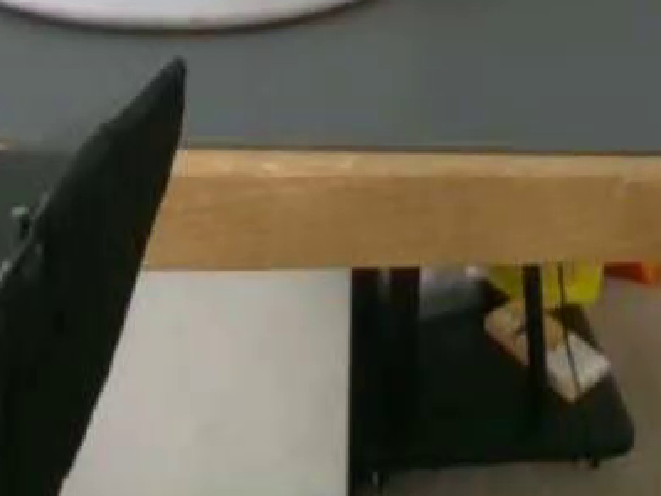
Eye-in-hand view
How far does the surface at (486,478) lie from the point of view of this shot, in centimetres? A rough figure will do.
About 132 centimetres
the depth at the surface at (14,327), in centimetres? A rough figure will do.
About 9 centimetres
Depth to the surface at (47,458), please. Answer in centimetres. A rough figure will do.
About 10 centimetres
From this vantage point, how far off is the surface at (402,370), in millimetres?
About 1321 millimetres
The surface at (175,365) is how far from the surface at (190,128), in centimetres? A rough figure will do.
About 87 centimetres
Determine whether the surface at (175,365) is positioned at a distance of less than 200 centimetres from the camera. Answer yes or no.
Yes
